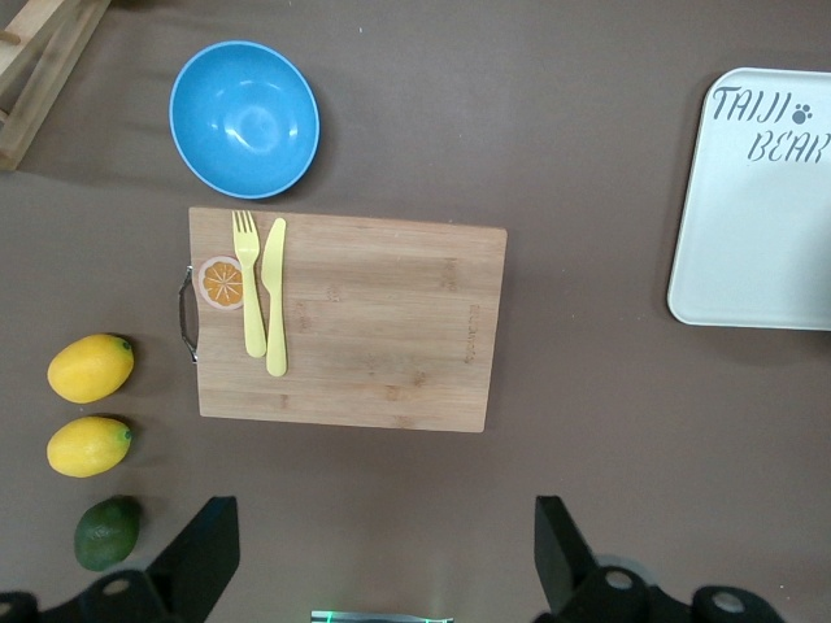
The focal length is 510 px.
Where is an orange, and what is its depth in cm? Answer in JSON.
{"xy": [221, 273], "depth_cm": 52.5}
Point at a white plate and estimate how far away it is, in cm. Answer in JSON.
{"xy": [751, 266], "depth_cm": 55.2}
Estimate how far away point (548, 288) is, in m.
0.556
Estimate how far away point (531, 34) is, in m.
0.485
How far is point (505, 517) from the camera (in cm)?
63.4
